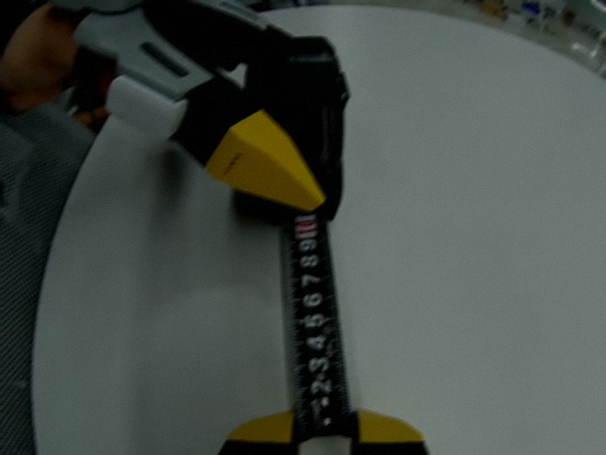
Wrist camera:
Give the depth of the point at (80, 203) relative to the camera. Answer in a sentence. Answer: The point at (80, 203) sits about 7.5 inches away.
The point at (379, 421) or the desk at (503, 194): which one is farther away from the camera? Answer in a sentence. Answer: My answer is the desk at (503, 194).
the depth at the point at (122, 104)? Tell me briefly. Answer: 3.6 inches or so.
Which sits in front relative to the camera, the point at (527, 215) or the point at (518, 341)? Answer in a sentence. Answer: I'd say the point at (518, 341).
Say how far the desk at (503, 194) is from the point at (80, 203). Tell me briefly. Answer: About 12.5 inches apart.
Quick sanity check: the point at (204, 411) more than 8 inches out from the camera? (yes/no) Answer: No
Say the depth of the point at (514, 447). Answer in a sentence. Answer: The camera is 3.4 inches from the point at (514, 447).
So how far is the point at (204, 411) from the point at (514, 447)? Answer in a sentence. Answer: The distance is about 6.4 inches.
